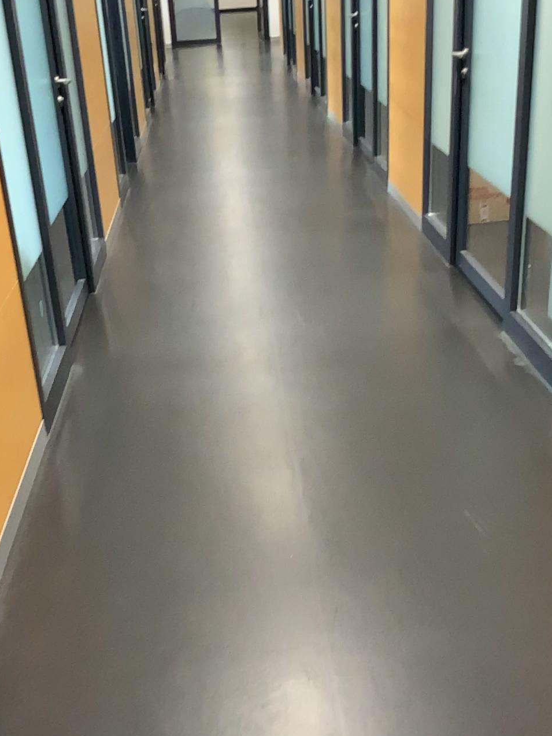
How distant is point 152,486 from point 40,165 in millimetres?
1400

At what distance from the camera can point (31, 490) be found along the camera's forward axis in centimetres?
283

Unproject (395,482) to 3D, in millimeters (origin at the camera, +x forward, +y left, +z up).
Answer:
(2809, -364, -348)

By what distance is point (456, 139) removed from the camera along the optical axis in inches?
181

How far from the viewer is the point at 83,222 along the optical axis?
452 cm

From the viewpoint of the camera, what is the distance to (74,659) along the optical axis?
2149 millimetres

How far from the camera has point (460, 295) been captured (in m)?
4.26

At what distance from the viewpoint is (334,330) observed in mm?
3948

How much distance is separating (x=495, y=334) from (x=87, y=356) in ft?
5.60

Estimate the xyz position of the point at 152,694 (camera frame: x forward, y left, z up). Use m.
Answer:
(2.03, 0.27, -0.72)

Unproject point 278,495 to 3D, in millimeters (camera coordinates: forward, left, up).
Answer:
(2771, -8, -383)

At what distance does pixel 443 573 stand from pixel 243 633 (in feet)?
1.81

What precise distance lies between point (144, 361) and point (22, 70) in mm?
1203

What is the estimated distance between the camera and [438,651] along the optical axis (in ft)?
6.94

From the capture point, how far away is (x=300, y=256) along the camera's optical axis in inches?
191

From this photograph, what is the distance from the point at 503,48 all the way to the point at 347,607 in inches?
111

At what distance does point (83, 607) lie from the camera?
233 cm
